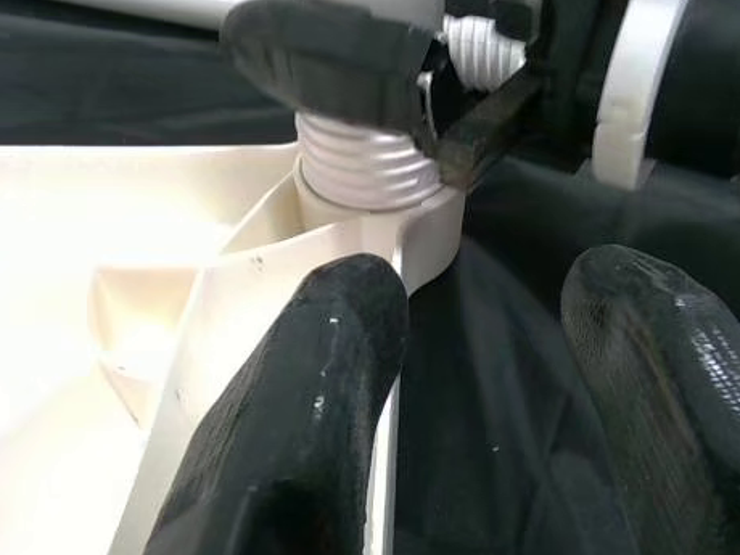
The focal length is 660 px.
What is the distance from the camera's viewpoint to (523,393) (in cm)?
20.2

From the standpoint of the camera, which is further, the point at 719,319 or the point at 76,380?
the point at 76,380

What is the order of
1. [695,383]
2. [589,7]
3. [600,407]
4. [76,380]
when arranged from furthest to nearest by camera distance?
[76,380]
[589,7]
[600,407]
[695,383]

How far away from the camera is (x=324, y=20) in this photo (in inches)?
5.77

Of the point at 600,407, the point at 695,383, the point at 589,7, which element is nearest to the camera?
the point at 695,383

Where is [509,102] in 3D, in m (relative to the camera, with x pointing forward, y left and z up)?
(0.141, -0.031, 0.039)

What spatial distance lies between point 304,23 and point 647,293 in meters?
0.106

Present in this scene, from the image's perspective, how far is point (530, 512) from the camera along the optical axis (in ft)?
0.581

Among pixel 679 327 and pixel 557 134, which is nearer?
pixel 679 327

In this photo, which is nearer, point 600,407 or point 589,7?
point 600,407

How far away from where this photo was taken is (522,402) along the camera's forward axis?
20.0cm

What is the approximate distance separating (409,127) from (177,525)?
0.103 m

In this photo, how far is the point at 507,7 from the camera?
138 millimetres

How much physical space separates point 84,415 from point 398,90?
4.90 inches

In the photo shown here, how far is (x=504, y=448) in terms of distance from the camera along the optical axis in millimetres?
190

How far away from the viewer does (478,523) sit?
0.176m

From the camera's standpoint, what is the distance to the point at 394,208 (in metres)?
0.189

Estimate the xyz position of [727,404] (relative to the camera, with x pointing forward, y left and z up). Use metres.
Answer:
(0.059, -0.033, -0.012)

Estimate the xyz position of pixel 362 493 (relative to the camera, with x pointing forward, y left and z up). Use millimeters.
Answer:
(68, 1, -22)

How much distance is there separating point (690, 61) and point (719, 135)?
0.017 meters

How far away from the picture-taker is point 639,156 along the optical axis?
0.449 feet

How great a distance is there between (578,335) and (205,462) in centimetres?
5.7

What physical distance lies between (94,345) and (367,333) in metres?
0.140
